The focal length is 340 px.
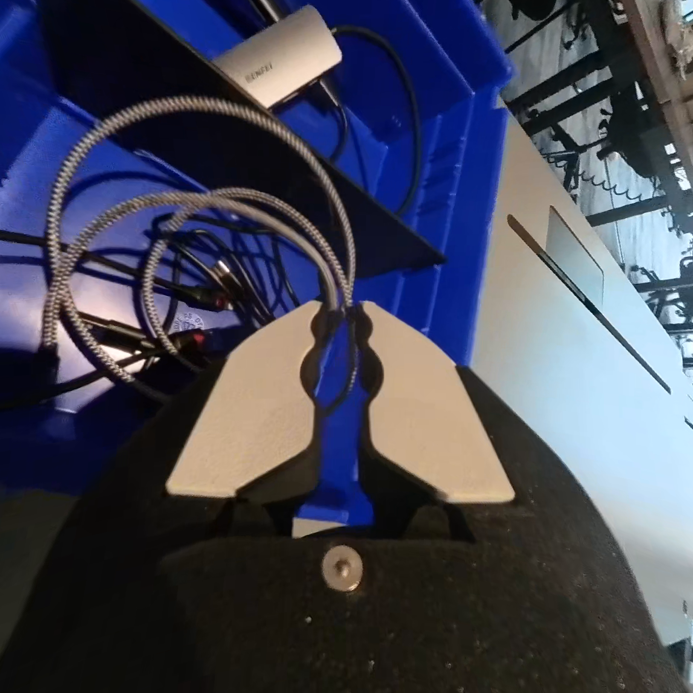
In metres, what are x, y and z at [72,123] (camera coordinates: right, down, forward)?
(-0.130, -0.106, 0.153)

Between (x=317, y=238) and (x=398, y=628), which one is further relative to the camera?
(x=317, y=238)

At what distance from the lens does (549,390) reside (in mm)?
514

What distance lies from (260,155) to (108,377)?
125 mm

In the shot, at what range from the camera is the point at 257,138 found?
0.466ft

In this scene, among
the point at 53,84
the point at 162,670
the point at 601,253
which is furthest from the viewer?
the point at 601,253

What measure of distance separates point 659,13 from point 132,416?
231.0cm

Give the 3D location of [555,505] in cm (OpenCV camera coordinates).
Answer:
(3.7, 2.7, 6.3)

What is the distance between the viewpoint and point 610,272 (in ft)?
2.432

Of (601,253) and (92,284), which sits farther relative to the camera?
(601,253)

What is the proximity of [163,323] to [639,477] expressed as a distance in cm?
96.5

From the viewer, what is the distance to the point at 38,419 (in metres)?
0.133

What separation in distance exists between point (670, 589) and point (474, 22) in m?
1.207

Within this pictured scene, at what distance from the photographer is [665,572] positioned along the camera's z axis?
0.839 metres

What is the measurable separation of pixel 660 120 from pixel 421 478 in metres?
2.304

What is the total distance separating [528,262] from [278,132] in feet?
1.544

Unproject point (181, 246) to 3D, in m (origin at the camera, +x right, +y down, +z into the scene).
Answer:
(-0.088, -0.054, 0.178)

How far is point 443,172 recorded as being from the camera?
0.732 ft

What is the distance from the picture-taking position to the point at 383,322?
0.109 metres

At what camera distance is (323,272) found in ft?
0.454

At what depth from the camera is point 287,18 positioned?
186 mm

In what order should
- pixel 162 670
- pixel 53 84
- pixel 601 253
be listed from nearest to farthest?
pixel 162 670 → pixel 53 84 → pixel 601 253

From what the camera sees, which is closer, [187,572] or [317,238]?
[187,572]
